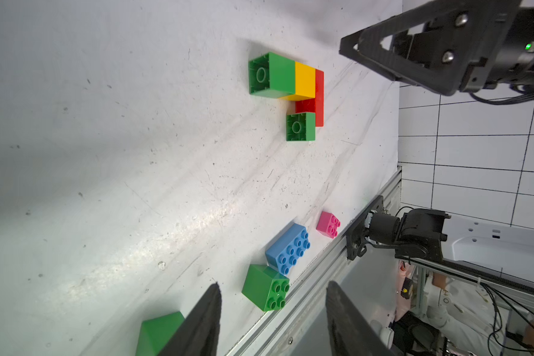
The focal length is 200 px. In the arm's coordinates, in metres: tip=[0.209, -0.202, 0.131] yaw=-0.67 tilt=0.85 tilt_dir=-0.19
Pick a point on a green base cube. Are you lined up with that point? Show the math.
Green base cube: at (301, 123)
Spot straight below the gripper: (265, 291)
Error right in the image ≈ 0.148 m
Error up in the image ≈ 0.092 m
Image right, in the arm's axes = (cos(yaw), sin(yaw)) = (cos(-0.67), sin(-0.67)) = (0.784, -0.621)
Image up, in the arm's axes = (-sin(yaw), cos(yaw)) = (0.621, 0.784)
Move = error right × image right + error up × image up = 0.148 × (0.784, -0.621) + 0.092 × (0.621, 0.784) = (0.173, -0.020) m
Goal = tip + move = (0.209, -0.202) + (0.173, -0.020) = (0.382, -0.222) m
Length of the move = √(0.173² + (-0.020)²) = 0.174 m
Lined up (within 0.02 m)? 0.174 ≥ 0.02, so no
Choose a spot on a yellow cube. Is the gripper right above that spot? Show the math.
Yellow cube: at (304, 71)
Spot straight below the gripper: (265, 291)
Error right in the image ≈ 0.138 m
Error up in the image ≈ 0.143 m
Image right, in the arm's axes = (cos(yaw), sin(yaw)) = (cos(-0.67), sin(-0.67)) = (0.784, -0.621)
Image up, in the arm's axes = (-sin(yaw), cos(yaw)) = (0.621, 0.784)
Move = error right × image right + error up × image up = 0.138 × (0.784, -0.621) + 0.143 × (0.621, 0.784) = (0.197, 0.026) m
Goal = tip + move = (0.209, -0.202) + (0.197, 0.026) = (0.406, -0.176) m
Length of the move = √(0.197² + 0.026²) = 0.199 m
Lined up (within 0.02 m)? 0.199 ≥ 0.02, so no
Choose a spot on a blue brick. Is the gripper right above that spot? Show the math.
Blue brick: at (288, 248)
Spot straight below the gripper: (265, 291)
Error right in the image ≈ 0.137 m
Error up in the image ≈ -0.055 m (measured parallel to the ground, though from here the point appears above the landing spot)
Image right, in the arm's axes = (cos(yaw), sin(yaw)) = (cos(-0.67), sin(-0.67)) = (0.784, -0.621)
Image up, in the arm's axes = (-sin(yaw), cos(yaw)) = (0.621, 0.784)
Move = error right × image right + error up × image up = 0.137 × (0.784, -0.621) + (-0.055) × (0.621, 0.784) = (0.073, -0.128) m
Goal = tip + move = (0.209, -0.202) + (0.073, -0.128) = (0.282, -0.330) m
Length of the move = √(0.073² + (-0.128)²) = 0.147 m
Lined up (within 0.02 m)? 0.147 ≥ 0.02, so no
